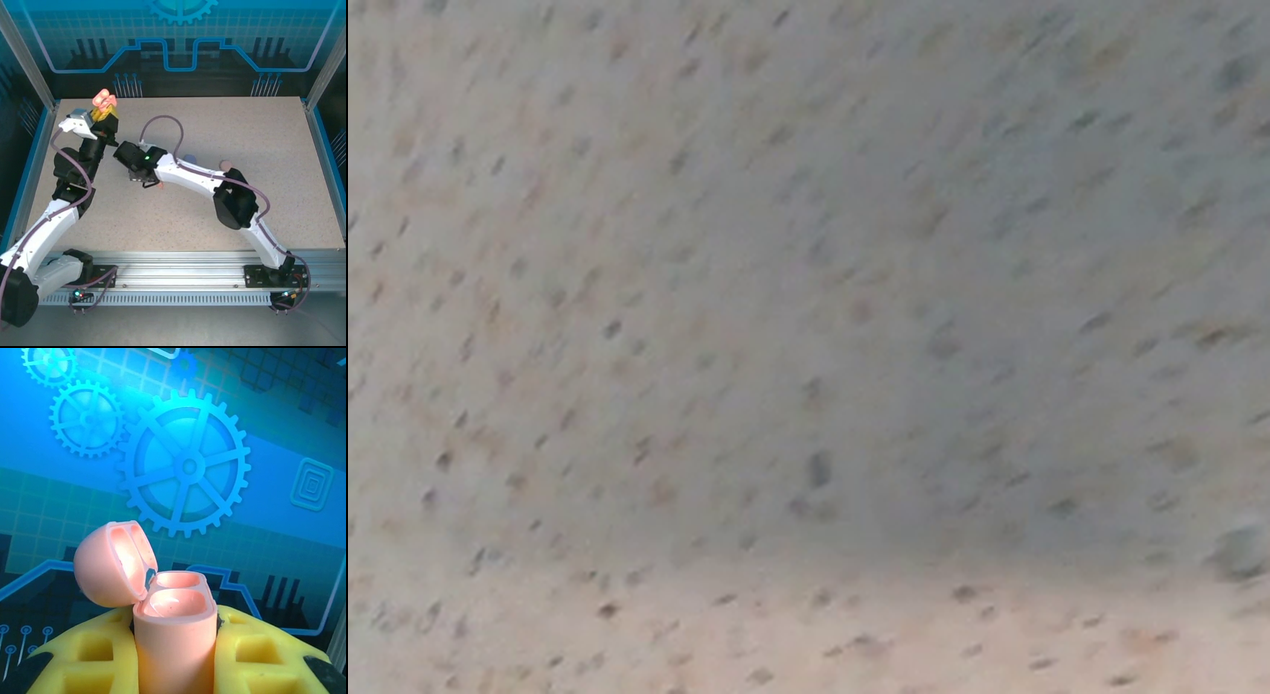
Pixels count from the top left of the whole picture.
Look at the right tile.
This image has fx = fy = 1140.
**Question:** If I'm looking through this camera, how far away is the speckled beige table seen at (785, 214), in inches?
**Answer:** I'd say 7.3 in.

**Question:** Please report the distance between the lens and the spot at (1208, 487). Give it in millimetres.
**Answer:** The depth is 163 mm.

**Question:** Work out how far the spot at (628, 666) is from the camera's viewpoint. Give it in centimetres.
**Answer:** I'd estimate 17.9 cm.

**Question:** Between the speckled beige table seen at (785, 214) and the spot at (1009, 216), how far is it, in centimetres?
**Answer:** About 3.5 cm.

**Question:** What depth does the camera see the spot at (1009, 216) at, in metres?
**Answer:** It's about 0.176 m away.

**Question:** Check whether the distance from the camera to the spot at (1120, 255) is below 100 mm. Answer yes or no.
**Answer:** No

